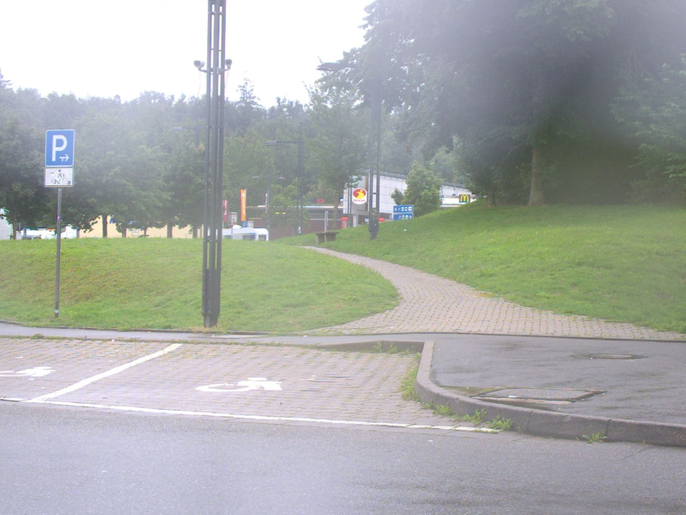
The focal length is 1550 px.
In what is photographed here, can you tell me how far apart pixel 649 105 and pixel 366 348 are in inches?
993

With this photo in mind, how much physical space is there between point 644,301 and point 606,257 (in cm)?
344

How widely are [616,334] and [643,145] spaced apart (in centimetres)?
2843

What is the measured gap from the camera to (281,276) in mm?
27159

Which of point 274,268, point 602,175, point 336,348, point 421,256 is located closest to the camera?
point 336,348

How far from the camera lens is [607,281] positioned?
27499mm

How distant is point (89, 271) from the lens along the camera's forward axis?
29.2m

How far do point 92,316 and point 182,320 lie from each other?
68.0 inches

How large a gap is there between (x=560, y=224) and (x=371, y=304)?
53.0ft

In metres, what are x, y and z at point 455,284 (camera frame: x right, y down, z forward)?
(2.15, 0.52, 29.48)

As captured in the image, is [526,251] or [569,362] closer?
[569,362]

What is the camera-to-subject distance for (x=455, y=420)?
12.8m

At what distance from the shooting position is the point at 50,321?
24969mm

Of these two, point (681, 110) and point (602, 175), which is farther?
point (602, 175)

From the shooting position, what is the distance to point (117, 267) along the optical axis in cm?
2920

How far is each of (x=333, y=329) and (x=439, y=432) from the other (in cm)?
1049

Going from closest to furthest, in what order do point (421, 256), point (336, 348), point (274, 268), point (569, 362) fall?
1. point (569, 362)
2. point (336, 348)
3. point (274, 268)
4. point (421, 256)

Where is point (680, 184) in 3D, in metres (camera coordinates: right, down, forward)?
(9.01, -1.92, 41.30)

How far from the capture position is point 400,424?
41.5 ft

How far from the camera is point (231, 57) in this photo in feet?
76.1

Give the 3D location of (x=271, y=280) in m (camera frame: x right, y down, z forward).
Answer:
(-1.25, 0.40, 26.77)

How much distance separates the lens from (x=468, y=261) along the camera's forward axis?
3459cm

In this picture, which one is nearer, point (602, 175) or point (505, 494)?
point (505, 494)
